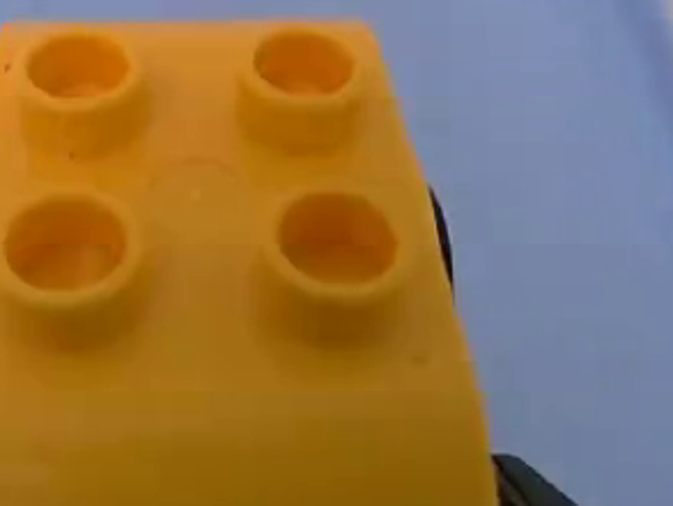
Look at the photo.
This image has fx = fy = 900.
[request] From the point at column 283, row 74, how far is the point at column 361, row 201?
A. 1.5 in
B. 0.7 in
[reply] B. 0.7 in
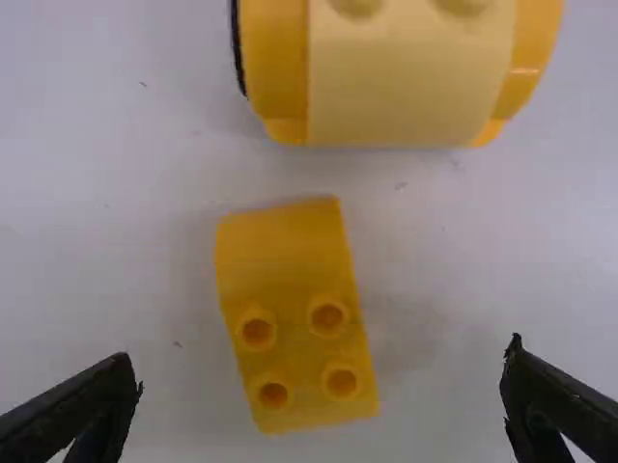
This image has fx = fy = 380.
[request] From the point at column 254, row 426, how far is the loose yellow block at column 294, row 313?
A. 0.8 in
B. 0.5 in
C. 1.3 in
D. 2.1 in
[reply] D. 2.1 in
